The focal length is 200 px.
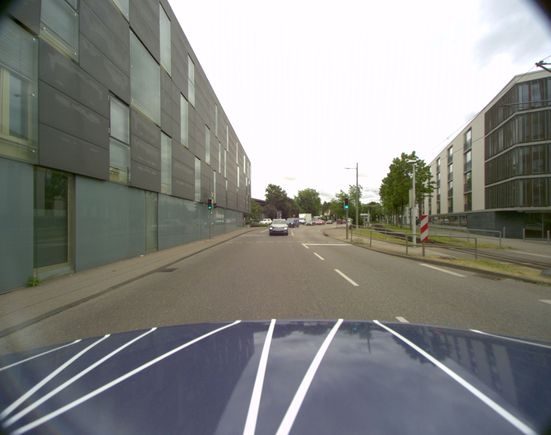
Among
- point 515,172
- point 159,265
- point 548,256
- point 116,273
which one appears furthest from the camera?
point 515,172

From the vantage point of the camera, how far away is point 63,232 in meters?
5.70

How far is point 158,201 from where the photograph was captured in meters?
9.93

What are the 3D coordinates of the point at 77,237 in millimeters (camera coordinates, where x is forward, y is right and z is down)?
(5904, -5971, 593)

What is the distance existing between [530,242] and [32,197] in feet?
81.7

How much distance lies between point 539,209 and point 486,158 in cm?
840

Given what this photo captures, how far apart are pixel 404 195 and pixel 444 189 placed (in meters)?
8.92

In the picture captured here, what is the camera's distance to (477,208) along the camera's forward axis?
23365 millimetres

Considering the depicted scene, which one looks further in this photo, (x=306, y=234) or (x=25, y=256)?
(x=306, y=234)

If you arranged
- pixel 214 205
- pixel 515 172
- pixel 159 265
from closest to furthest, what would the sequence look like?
pixel 159 265 < pixel 214 205 < pixel 515 172

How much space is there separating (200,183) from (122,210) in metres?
7.55

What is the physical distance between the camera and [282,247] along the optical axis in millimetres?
10537

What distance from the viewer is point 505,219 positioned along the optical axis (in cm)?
1721

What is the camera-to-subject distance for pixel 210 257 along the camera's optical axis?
29.9ft

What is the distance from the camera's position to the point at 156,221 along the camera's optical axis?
9.84m

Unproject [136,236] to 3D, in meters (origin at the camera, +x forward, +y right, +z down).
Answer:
(8.41, -5.92, 0.81)

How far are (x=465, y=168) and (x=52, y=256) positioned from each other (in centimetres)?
3884

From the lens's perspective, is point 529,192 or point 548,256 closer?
point 548,256

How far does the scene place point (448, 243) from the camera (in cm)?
1345

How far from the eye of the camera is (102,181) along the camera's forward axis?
662 centimetres

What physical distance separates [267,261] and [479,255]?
981 centimetres

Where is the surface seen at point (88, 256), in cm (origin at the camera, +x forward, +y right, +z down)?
(627, -598, 124)

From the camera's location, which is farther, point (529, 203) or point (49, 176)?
point (529, 203)
